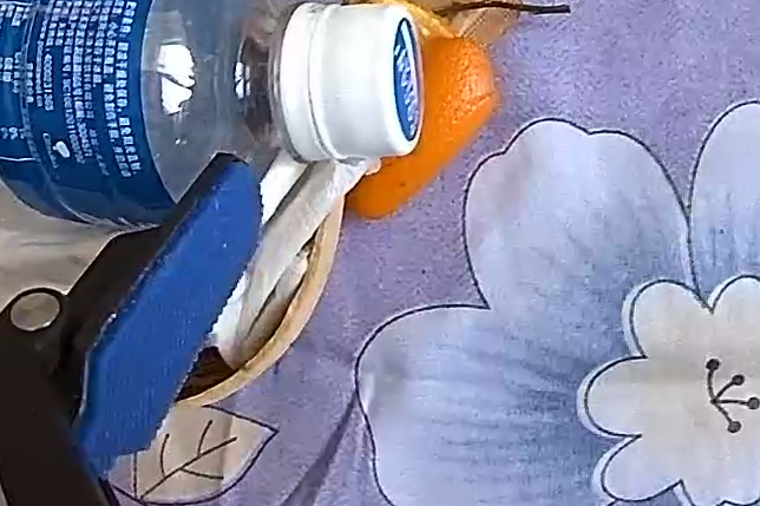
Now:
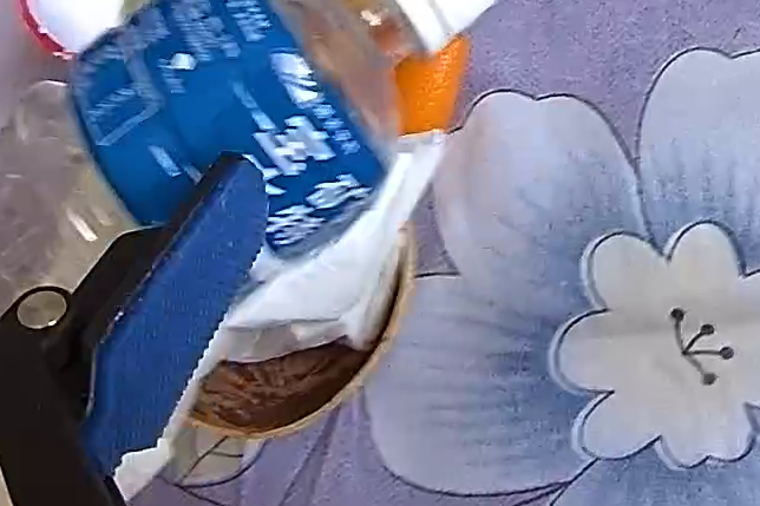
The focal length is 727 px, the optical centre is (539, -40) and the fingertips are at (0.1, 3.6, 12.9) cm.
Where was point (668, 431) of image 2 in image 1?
[690, 476]
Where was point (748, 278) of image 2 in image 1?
out of view
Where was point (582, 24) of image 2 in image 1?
[642, 59]
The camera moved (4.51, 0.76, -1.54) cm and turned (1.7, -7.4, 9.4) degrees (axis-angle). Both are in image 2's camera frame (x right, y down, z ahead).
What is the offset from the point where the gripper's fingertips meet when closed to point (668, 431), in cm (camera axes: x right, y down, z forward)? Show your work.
Match in image 1: (690, 476)
Lens distortion: too large to triangulate
Depth by eye ≈ 14.9 cm
Right of the camera ≈ 3.2 cm
Down from the camera ≈ 11.6 cm
Offset = (right, down, depth) − fingertips = (3.2, 11.6, 14.9) − (0.1, 3.6, 12.9) = (3.1, 8.0, 2.0) cm
Between the fingers? no
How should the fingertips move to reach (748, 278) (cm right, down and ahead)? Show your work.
Match in image 1: out of view, so can't triangulate
Depth by eye ≈ 16.2 cm
Right of the camera ≈ 5.2 cm
Down from the camera ≈ 7.9 cm
Offset = (right, down, depth) − fingertips = (5.2, 7.9, 16.2) − (0.1, 3.6, 12.9) = (5.1, 4.3, 3.3) cm
Between the fingers? no
